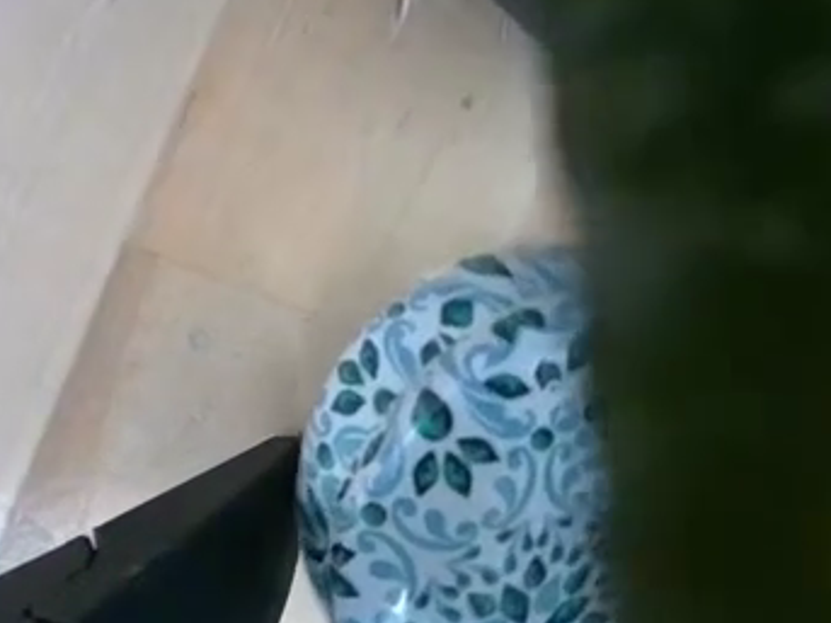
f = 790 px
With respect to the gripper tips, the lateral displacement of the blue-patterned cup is 1.5 cm to the left.
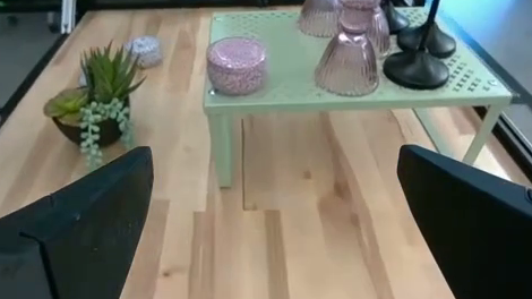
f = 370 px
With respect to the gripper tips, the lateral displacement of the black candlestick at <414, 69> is 16.4 cm to the right.
